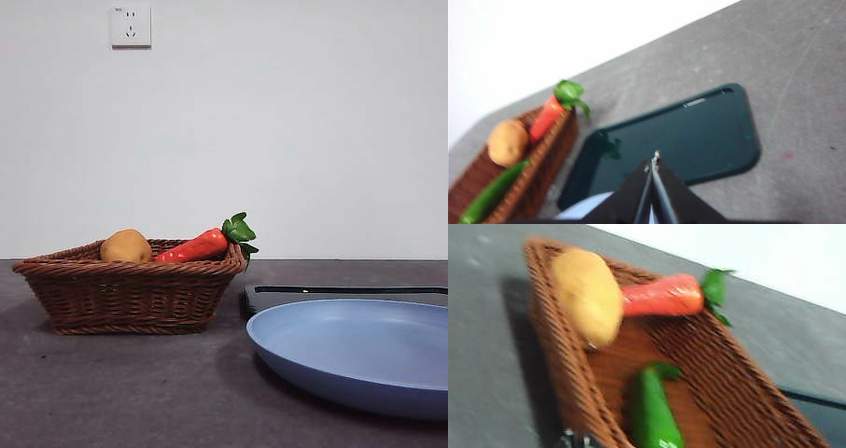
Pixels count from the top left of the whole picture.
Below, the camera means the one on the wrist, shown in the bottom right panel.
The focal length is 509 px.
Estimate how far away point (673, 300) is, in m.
0.476
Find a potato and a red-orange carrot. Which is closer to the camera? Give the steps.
Potato: pixel (589, 296), depth ≈ 39.4 cm
Red-orange carrot: pixel (661, 296), depth ≈ 47.6 cm
Compare the depths: 39.4 < 47.6
Closer to the camera: potato
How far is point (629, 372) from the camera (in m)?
0.434
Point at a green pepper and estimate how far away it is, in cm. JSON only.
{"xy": [655, 415], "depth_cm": 33.4}
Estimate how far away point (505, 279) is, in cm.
50.4
